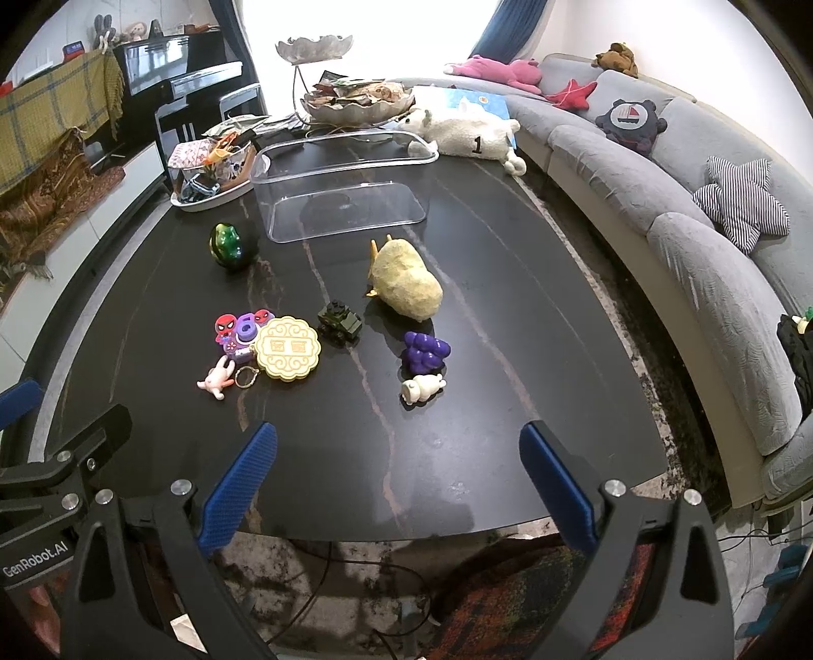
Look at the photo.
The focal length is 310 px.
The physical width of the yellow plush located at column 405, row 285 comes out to 54 mm.
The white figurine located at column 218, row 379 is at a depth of 236 mm.
